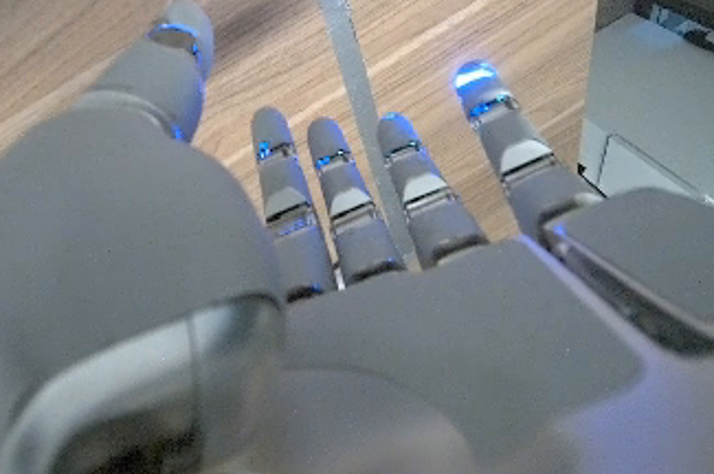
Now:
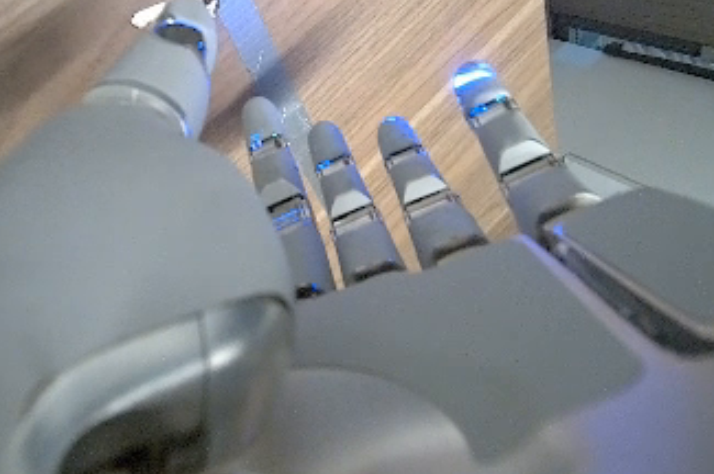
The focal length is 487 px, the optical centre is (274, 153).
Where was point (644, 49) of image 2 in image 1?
out of view
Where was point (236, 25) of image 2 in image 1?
out of view
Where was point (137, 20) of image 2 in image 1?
out of view
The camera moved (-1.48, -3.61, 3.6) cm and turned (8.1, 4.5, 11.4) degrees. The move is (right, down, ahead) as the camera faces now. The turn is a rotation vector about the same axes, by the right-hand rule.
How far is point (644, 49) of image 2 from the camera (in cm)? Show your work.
Match in image 1: out of view, so can't triangulate
Depth ≈ 168.8 cm
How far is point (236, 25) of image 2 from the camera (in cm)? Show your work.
Match in image 1: out of view, so can't triangulate
Depth ≈ 24.2 cm
